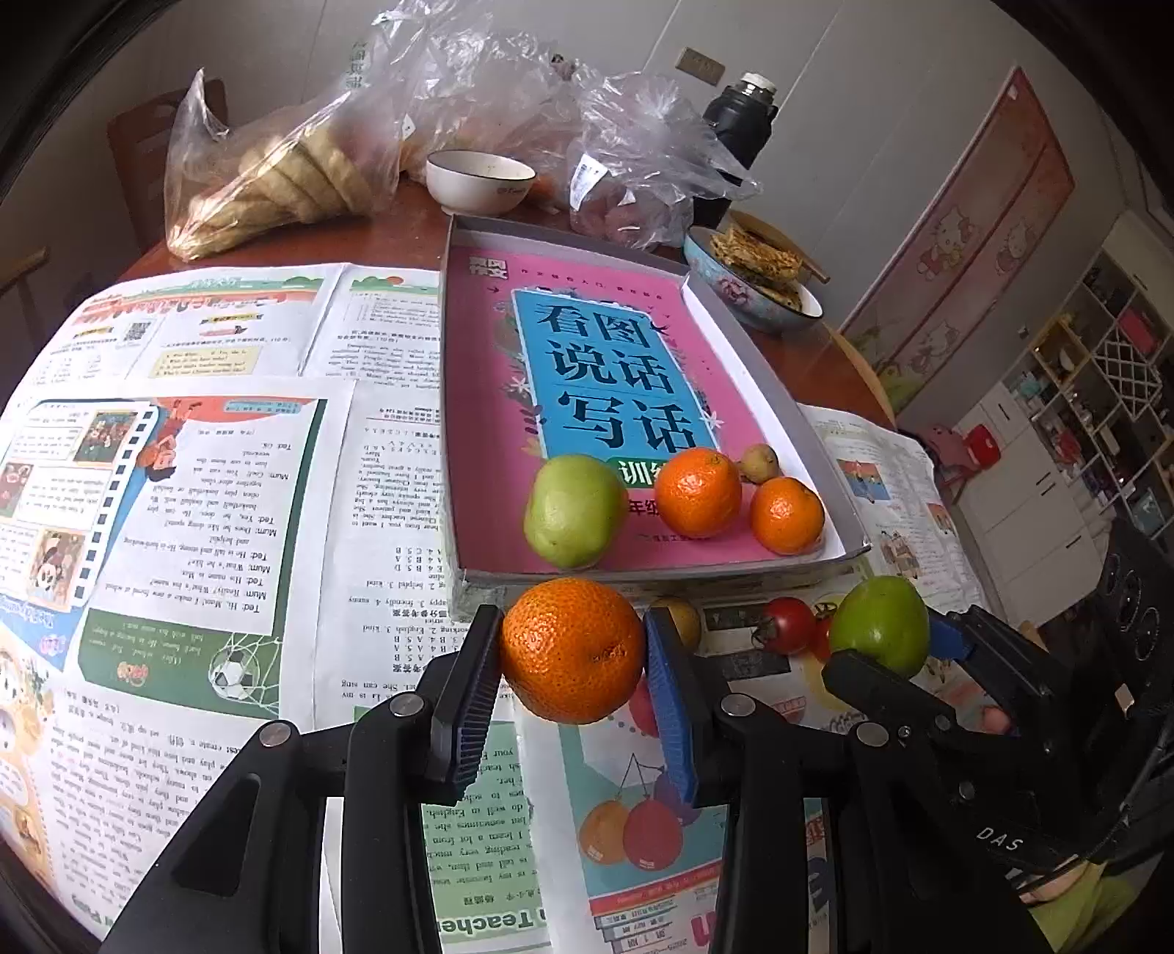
Input: Which would the camera see as farther away: the tomato or the white bowl?
Output: The white bowl
Input: Which one's further back, the black flask or the small brownish fruit at (x=758, y=463)?
Output: The black flask
Input: 2 centimeters of clearance, enough for the green fruit at (x=577, y=511)? Return a boolean.
Output: False
Input: From the green fruit at (x=577, y=511), how far is the tomato at (x=787, y=624)?
Output: About 11.9 centimeters
Input: Do you think the grey box tray or the green fruit at (x=577, y=511) is closer to the camera?
Output: The green fruit
